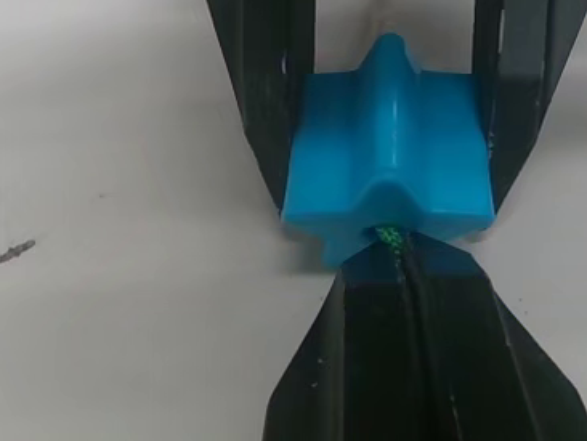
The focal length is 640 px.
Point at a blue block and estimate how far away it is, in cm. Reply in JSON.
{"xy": [392, 153], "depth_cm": 9.0}
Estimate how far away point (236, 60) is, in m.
0.101
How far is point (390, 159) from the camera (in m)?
0.089
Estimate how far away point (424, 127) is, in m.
0.101
